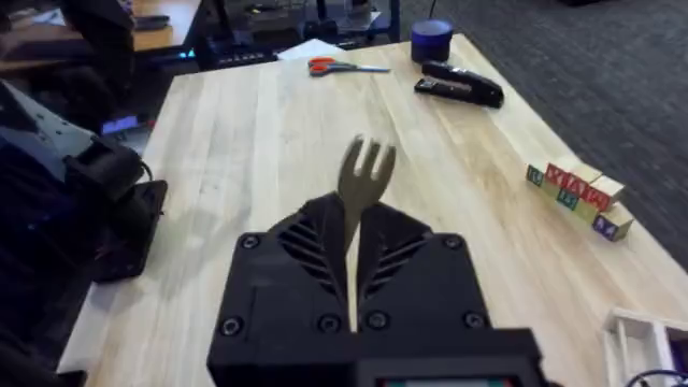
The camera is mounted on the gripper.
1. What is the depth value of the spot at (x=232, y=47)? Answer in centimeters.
203.6 cm
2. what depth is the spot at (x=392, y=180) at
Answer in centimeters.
64.5 cm
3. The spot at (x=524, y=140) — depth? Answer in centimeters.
69.3 cm
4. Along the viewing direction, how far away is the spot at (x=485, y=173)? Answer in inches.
25.2 in
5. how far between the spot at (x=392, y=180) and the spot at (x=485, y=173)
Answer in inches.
5.9 in
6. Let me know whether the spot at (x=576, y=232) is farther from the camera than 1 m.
No
